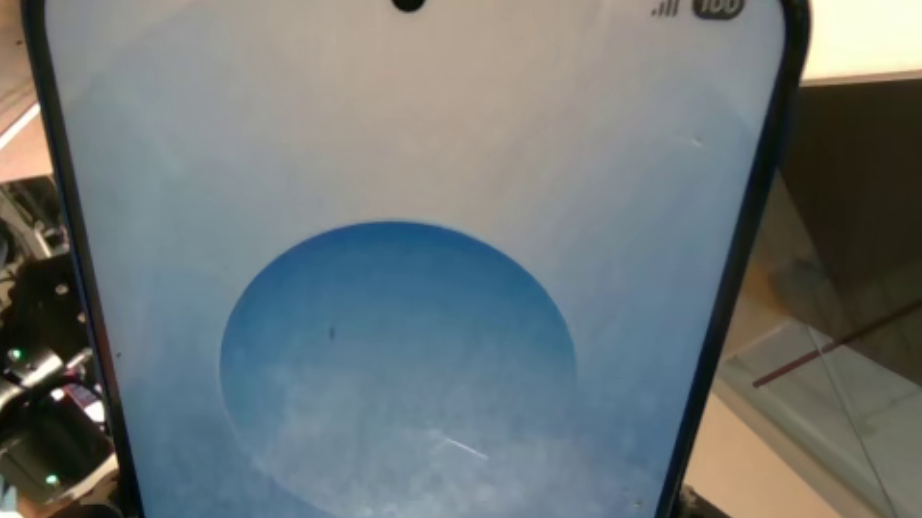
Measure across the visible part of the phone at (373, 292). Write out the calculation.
True span ≈ 8.5 cm
Edges: (83, 292), (736, 292)
Span in pixels = 736 - 83 = 653 px
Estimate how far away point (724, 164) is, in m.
0.072
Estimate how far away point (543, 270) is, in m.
0.080
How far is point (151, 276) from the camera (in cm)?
8.2
